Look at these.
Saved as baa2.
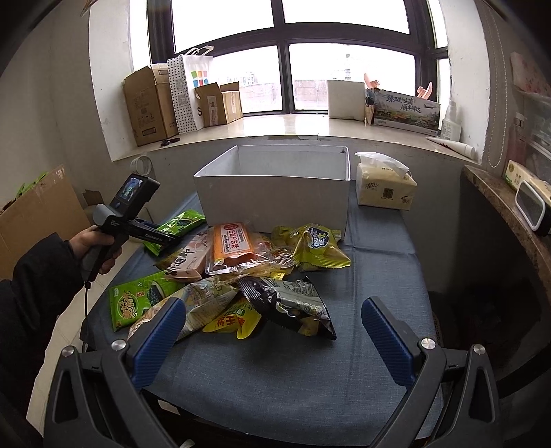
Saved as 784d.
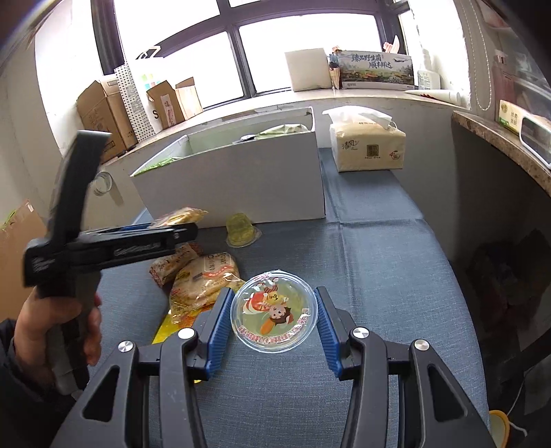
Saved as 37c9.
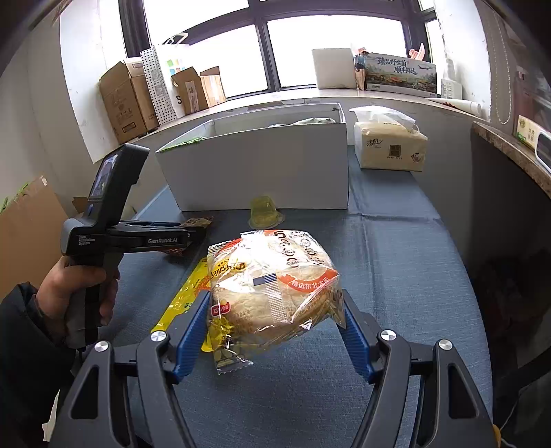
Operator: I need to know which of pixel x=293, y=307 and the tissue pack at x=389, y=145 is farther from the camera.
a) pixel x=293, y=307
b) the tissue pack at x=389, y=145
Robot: b)
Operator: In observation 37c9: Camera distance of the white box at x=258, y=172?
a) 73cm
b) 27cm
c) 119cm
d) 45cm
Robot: b)
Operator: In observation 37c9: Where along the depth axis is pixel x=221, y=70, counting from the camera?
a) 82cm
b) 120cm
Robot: a)
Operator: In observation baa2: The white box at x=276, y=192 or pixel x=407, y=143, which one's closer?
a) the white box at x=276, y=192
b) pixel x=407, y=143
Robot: a)
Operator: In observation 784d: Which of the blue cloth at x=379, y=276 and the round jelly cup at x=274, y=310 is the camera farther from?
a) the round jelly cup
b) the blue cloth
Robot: b)
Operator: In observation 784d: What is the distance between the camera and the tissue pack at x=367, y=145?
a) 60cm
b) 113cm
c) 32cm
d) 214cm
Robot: c)
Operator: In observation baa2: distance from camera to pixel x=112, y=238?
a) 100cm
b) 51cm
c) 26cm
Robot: c)
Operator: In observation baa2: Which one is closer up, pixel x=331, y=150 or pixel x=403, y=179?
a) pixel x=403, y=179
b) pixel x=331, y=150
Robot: a)
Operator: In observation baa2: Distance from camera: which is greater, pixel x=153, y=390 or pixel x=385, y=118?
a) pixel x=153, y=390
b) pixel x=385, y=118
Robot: b)
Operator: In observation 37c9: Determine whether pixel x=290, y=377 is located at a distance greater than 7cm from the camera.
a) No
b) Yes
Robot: b)
